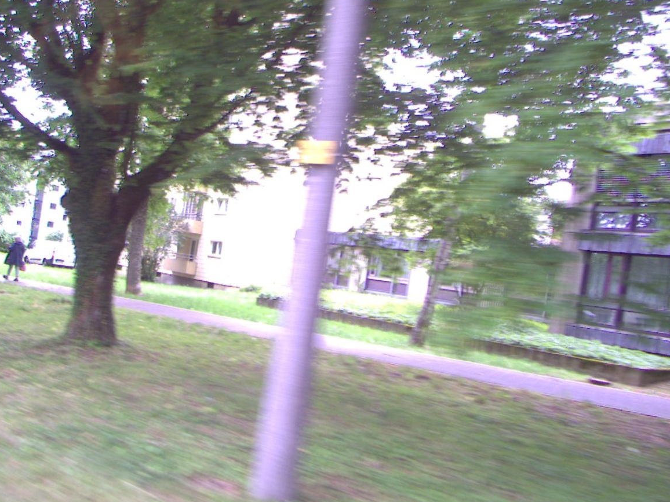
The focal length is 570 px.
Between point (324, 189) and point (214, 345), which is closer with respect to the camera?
point (324, 189)

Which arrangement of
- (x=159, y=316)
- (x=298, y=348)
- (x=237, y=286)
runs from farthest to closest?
(x=237, y=286) → (x=159, y=316) → (x=298, y=348)

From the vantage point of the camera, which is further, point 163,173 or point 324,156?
point 163,173

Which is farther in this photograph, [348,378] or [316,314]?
[348,378]

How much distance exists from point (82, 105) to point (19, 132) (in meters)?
1.40

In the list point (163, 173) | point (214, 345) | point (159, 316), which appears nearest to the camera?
point (163, 173)

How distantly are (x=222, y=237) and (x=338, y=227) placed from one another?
32195mm

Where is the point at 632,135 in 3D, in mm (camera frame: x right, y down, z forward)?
(1358, -504, 2740)

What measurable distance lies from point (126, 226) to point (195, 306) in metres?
12.6

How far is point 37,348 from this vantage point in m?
7.99

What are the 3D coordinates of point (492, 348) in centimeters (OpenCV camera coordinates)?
(84, 51, 310)

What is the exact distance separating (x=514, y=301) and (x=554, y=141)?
85 cm

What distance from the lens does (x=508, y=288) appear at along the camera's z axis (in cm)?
323

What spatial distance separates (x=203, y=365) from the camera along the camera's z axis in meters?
8.98

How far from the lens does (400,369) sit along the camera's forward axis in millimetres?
10998

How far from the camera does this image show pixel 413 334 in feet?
60.7

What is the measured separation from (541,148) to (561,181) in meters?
0.35

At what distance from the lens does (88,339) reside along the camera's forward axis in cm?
832

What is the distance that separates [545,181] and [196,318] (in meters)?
13.8

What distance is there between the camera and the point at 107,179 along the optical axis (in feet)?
27.8

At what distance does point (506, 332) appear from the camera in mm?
3094

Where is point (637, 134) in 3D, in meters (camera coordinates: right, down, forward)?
(1.36, -0.50, 2.70)

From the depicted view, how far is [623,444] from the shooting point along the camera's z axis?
7.62 meters
